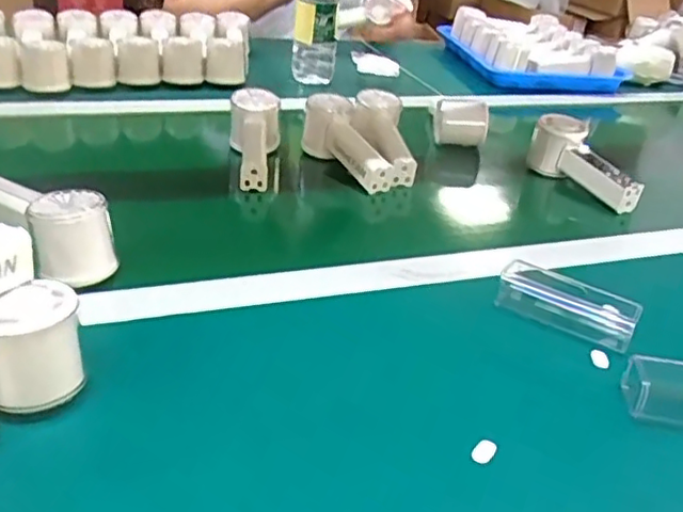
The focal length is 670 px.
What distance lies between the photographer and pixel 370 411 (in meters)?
0.471

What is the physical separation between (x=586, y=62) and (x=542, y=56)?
18.0 centimetres

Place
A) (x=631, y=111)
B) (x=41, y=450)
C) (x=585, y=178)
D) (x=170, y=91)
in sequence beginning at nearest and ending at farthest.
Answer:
(x=41, y=450), (x=585, y=178), (x=170, y=91), (x=631, y=111)

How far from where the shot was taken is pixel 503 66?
1.156 metres

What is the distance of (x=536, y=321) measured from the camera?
509mm

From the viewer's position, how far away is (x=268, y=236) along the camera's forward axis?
784mm

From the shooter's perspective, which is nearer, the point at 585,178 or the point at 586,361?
the point at 586,361

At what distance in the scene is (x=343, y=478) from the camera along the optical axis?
462mm

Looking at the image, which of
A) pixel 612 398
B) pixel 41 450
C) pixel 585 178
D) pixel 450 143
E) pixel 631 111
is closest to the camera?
pixel 41 450

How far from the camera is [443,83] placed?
1278 mm

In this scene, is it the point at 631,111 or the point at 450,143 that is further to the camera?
the point at 631,111

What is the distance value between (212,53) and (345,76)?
226mm

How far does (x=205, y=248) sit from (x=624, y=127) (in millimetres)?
892

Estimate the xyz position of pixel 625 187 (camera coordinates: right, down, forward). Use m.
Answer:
(0.306, -0.074, 0.721)

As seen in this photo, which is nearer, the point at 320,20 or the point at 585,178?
the point at 585,178

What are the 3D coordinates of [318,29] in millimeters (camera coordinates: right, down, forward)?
(-35, -347, 1027)

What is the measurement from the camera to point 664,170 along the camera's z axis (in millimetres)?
1366

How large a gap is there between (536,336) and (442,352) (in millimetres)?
74

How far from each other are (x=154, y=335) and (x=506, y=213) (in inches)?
19.12

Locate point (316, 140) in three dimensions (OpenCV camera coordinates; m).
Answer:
(-0.029, -0.136, 0.786)

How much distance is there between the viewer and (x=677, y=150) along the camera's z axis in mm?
1318

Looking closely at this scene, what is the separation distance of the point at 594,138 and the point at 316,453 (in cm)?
101.7

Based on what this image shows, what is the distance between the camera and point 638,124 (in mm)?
1245
